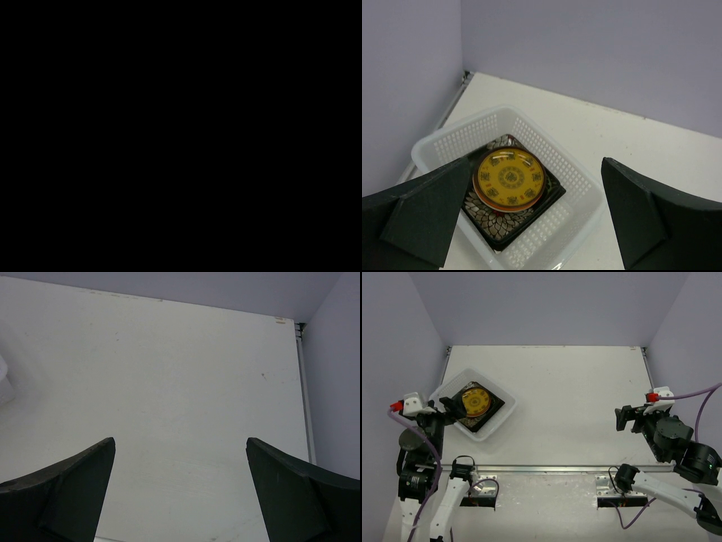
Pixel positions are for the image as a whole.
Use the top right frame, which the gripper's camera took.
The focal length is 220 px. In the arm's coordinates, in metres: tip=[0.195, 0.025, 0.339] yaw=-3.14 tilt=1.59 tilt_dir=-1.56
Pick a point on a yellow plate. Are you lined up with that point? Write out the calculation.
Yellow plate: at (509, 178)
Spot straight below the gripper: (499, 263)
Error right in the picture ≈ -0.002 m
Error up in the picture ≈ 0.149 m
Picture right, in the arm's axes = (cos(yaw), sin(yaw)) = (cos(-3.14), sin(-3.14)) = (-1.000, -0.002)
Picture up, in the arm's axes = (-sin(yaw), cos(yaw)) = (0.002, -1.000)
Move = error right · picture right + error up · picture up = -0.002 · (-1.000, -0.002) + 0.149 · (0.002, -1.000) = (0.002, -0.149) m
New position = tip + move = (0.195, 0.025) + (0.002, -0.149) = (0.197, -0.124) m
Distance to move = √(0.002² + (-0.149)²) = 0.149 m
Lined up (within 0.02 m)? 0.149 ≥ 0.02, so no
